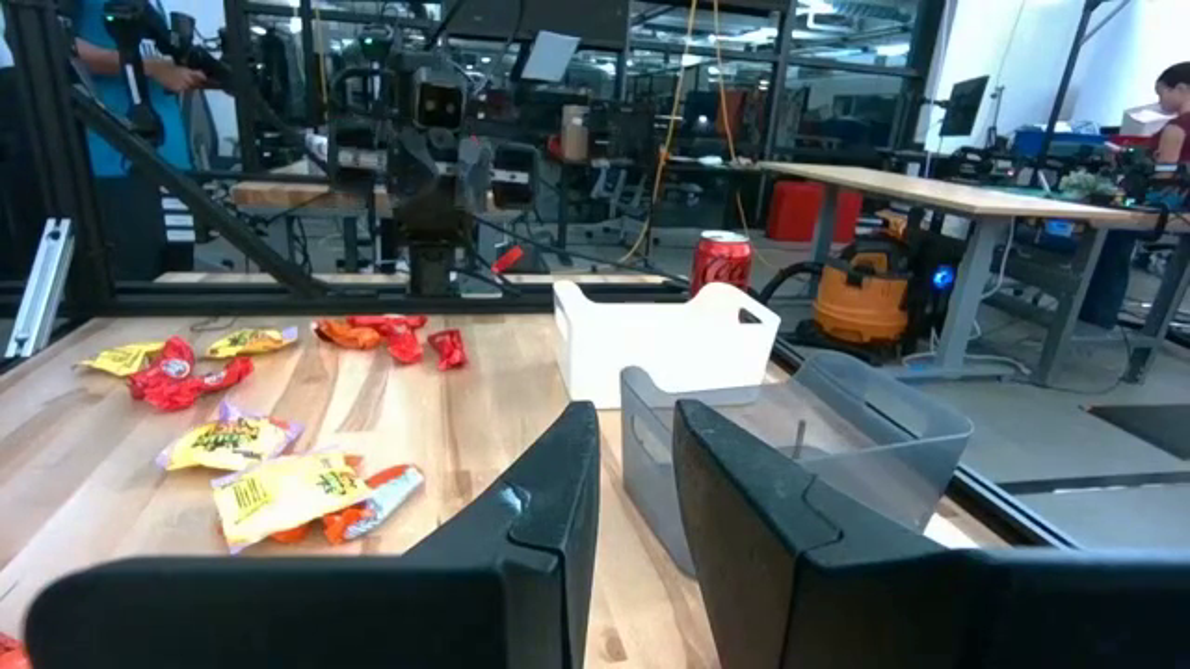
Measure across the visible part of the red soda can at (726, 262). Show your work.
Real span ≈ 6.1 cm
Endpoints: (694, 262), (750, 262)
Span in the image = 750 - 694 = 56 px
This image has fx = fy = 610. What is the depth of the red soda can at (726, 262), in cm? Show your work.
Distance from the camera = focal length · real span / span in the image = 610 · 6.1 / 56 = 66.4 cm
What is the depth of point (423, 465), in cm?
43.2
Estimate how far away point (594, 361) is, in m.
0.509
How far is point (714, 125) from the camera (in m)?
4.229
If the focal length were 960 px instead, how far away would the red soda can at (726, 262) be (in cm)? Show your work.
Distance from the camera = focal length · real span / span in the image = 960 · 6.1 / 56 = 104.6 cm
